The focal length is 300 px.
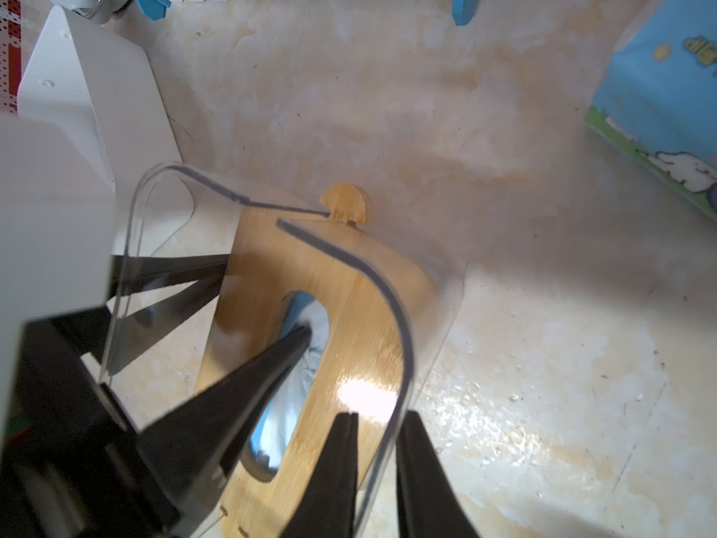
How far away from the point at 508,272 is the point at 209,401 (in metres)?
0.148

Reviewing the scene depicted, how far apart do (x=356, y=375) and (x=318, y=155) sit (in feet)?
0.472

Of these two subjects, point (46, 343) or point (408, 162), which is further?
point (408, 162)

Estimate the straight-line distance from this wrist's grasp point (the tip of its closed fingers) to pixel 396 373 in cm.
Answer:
3.1

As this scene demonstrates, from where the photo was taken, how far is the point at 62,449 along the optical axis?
94 millimetres

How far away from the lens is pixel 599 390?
141 mm

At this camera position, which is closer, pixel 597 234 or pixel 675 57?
pixel 675 57

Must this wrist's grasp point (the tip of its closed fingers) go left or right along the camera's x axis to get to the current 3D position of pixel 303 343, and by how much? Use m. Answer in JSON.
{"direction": "left", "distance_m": 0.032}

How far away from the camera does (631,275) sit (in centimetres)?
13.2

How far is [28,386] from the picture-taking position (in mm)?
97

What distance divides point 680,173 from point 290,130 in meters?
0.214

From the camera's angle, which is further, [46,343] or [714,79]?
[46,343]

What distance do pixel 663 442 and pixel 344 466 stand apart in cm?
15.5

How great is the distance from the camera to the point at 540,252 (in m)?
0.150

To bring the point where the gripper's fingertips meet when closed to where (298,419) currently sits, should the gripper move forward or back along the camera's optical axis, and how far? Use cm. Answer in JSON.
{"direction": "forward", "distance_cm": 5.1}

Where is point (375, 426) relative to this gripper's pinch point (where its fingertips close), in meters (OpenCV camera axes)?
(0.002, 0.013, 0.033)

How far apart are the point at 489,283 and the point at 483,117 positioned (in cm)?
8.4

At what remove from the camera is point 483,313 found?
0.165 metres

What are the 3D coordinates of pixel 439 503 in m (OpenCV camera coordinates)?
(0.017, 0.045, 0.062)

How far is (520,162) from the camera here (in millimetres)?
151

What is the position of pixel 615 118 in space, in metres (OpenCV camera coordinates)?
(0.096, -0.052, 0.107)

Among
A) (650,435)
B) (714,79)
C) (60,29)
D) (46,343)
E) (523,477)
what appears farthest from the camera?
(60,29)

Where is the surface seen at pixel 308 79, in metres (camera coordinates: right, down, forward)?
(-0.034, -0.123, 0.211)

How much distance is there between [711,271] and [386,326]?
13.9 centimetres

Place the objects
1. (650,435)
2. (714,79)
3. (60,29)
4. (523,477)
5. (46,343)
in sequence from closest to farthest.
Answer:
(714,79), (46,343), (650,435), (523,477), (60,29)

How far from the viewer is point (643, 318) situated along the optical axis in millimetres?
131

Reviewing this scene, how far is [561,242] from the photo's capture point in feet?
0.475
